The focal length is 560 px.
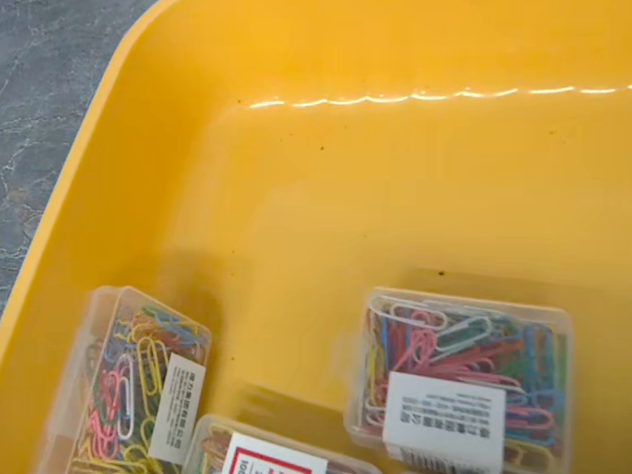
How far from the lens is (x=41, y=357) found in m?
0.20

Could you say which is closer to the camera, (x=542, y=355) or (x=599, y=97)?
(x=542, y=355)

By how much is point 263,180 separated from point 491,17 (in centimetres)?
11.8

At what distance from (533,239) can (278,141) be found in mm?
122

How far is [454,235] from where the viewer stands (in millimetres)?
234

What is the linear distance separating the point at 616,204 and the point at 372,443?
126mm

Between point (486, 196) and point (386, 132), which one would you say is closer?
point (486, 196)

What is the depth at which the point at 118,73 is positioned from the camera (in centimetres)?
22.9

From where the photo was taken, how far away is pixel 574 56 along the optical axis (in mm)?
236

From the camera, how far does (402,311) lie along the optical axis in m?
0.20

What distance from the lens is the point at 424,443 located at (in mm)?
179

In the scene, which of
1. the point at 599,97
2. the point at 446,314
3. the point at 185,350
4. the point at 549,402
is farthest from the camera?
the point at 599,97

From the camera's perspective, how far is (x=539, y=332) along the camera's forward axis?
0.19 m

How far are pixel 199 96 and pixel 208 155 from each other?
0.03 metres

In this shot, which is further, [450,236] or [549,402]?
[450,236]

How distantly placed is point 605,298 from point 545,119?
7.6 cm

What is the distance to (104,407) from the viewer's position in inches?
7.61

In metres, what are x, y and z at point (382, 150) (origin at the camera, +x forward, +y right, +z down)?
(0.258, 0.029, -0.037)

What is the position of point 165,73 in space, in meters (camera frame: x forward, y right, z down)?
(0.253, -0.071, -0.071)

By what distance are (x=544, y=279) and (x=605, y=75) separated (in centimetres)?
8.6

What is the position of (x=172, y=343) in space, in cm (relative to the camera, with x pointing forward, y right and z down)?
(21.7, -5.7, 3.9)

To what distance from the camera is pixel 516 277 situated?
8.70 inches

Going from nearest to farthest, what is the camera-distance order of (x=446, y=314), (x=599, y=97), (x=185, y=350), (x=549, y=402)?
(x=549, y=402) < (x=446, y=314) < (x=185, y=350) < (x=599, y=97)
